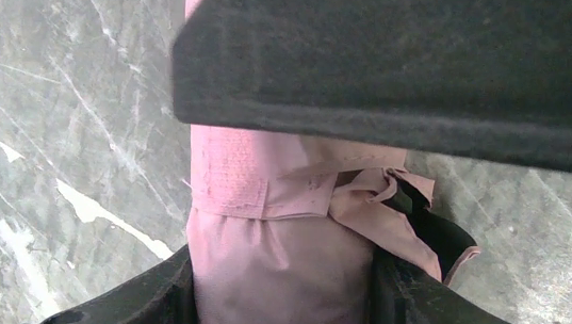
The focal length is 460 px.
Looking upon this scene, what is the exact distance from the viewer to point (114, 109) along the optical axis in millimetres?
173

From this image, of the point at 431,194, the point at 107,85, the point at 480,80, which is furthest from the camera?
the point at 107,85

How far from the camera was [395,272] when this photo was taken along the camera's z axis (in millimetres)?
101

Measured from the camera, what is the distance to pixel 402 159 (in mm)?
97

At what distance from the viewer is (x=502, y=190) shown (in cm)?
13.7

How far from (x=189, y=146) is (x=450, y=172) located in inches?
3.54

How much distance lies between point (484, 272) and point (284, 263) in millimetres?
82

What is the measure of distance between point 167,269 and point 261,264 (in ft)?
0.078

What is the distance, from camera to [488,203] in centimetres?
13.9

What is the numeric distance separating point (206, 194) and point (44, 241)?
0.127m

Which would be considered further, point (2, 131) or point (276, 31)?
point (2, 131)

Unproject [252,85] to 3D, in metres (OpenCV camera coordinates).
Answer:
(-0.004, -0.010, 0.061)

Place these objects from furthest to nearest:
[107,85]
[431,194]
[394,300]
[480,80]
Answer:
[107,85] > [431,194] > [394,300] > [480,80]

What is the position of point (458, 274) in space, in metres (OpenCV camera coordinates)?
(0.056, 0.037, 0.145)

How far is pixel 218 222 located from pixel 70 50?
0.114 metres

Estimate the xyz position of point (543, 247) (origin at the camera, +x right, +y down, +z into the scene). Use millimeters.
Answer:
(80, 27, 136)

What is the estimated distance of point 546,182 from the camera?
5.24 inches

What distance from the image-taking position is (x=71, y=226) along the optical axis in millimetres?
187

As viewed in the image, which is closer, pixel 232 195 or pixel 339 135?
pixel 339 135

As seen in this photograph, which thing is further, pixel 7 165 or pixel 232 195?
pixel 7 165

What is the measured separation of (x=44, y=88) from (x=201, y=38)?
14.2 cm

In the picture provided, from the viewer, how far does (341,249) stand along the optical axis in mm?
95

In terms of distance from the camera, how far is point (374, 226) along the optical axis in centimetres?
9.6
